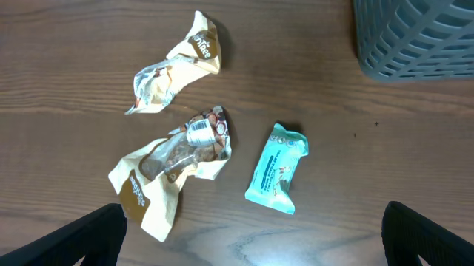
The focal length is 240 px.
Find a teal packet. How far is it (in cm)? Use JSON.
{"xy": [286, 148], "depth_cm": 33.6}
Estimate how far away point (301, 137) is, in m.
0.34
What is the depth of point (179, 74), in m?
0.40
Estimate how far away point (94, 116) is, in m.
0.44
